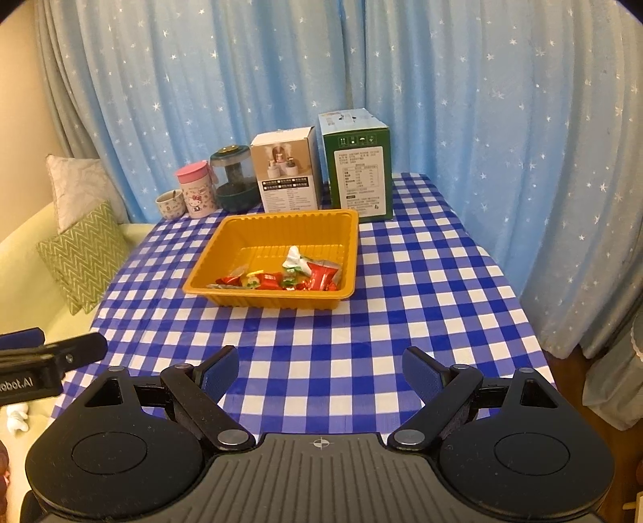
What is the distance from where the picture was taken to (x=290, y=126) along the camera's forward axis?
88.6 cm

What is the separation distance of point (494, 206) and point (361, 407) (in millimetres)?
802

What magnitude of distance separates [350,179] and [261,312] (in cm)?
30.2

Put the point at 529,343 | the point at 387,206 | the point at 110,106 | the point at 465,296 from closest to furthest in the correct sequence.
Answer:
the point at 529,343, the point at 465,296, the point at 387,206, the point at 110,106

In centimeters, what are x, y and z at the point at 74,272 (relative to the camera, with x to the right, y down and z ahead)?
(-105.7, -2.6, 97.1)

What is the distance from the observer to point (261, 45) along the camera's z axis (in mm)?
681

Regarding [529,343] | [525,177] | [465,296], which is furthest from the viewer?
[525,177]

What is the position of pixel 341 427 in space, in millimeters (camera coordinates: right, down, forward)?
(23, 172, 317)

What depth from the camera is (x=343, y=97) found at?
0.711 meters

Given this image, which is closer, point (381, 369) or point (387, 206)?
point (381, 369)

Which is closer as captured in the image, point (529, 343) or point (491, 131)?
point (529, 343)

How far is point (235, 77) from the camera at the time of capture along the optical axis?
2.521ft

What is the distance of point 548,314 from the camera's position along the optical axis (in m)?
0.965

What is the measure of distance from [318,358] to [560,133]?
0.921m

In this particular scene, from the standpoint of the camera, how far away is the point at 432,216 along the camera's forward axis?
613mm

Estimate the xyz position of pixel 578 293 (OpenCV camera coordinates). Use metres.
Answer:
(0.967, 0.054, 0.822)

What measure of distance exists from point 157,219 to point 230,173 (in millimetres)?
846

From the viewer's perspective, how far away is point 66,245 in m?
0.930

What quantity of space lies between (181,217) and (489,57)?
97.0 centimetres

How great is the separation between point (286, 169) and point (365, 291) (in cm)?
33.7

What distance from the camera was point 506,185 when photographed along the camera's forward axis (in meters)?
0.764

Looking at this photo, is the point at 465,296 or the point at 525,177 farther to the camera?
the point at 525,177

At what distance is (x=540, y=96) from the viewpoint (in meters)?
0.559
